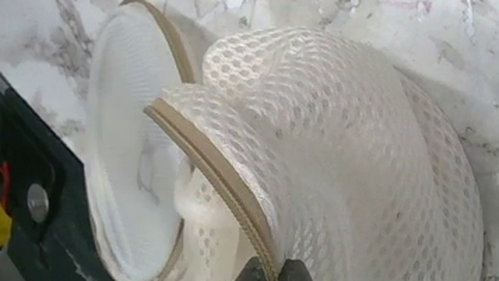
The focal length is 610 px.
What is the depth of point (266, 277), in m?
0.128
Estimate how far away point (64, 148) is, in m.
0.433
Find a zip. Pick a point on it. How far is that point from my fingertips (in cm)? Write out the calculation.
Where the fingertips would meet: at (275, 269), depth ≈ 14.9 cm
Zip: at (214, 168), depth ≈ 12.9 cm
Forward = object depth − fingertip depth = 12.9 − 14.9 = -2.0 cm
Right of the fingertips ≈ -1.2 cm
Down from the fingertips ≈ -2.4 cm
Total distance = √(forward² + right² + down²) = √((-2.0)² + (-1.2)² + (-2.4)²) = 3.3 cm
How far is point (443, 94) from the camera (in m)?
0.244
